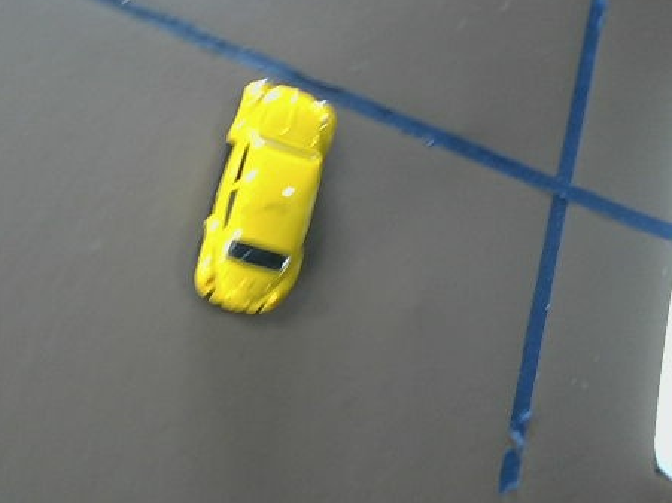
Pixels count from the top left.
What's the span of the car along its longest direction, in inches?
4.2 inches
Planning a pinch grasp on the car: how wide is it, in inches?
1.7 inches
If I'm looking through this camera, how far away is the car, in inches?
12.4 inches
